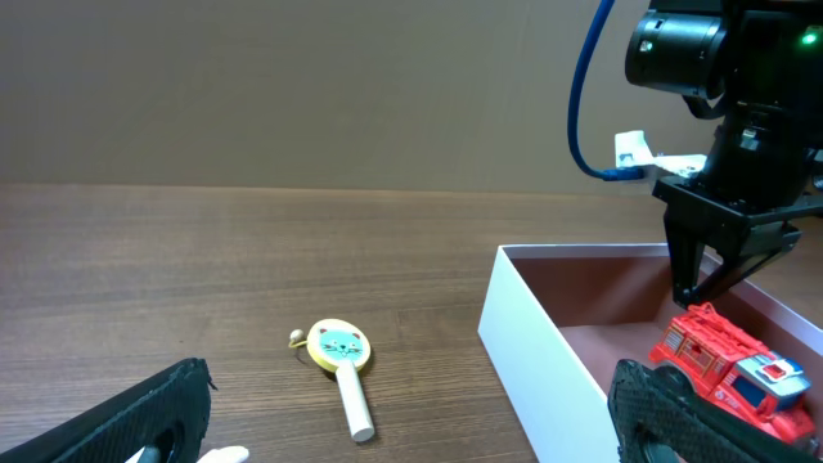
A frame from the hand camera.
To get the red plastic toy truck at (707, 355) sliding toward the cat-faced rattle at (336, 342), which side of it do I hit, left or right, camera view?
right
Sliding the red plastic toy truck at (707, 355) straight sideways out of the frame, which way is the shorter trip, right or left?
right
